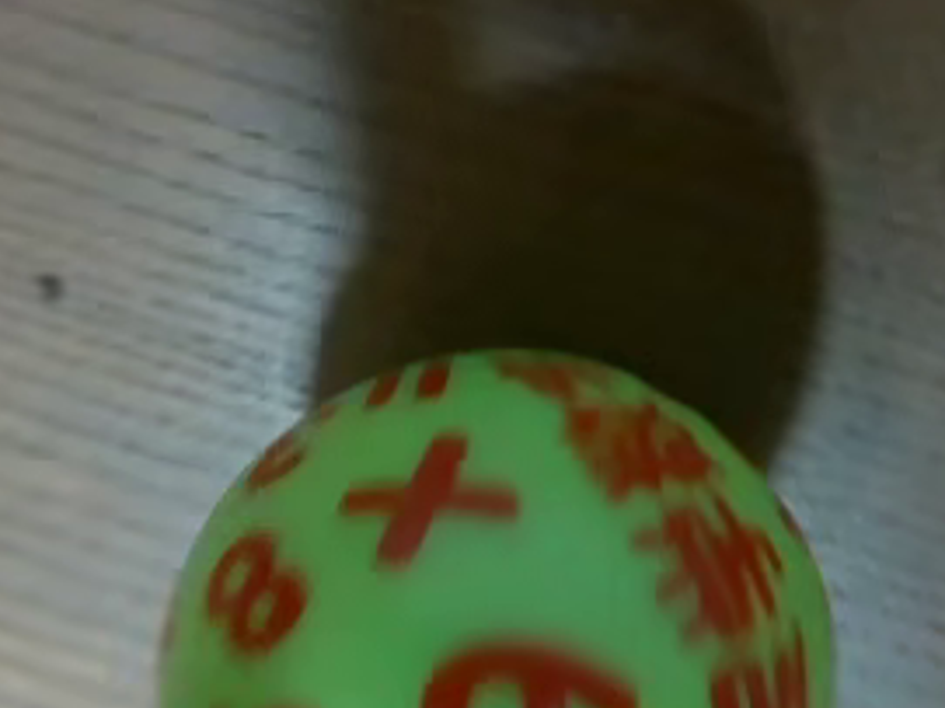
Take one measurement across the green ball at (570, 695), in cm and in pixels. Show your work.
Actual size ~ 5.8 cm
Opposite edges: (162, 695), (831, 695)
Size in pixels = 831 - 162 = 669 px
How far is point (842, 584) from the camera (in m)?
0.146
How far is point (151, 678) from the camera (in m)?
0.166
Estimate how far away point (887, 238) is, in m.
0.123
